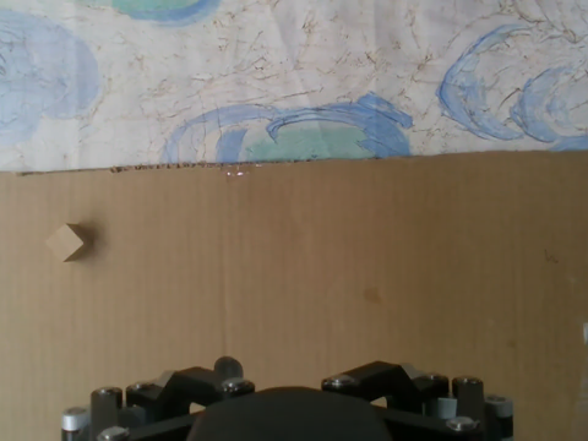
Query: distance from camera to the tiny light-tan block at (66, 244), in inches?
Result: I'd say 15.8in.
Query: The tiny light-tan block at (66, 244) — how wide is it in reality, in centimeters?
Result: It's about 2.3cm across.
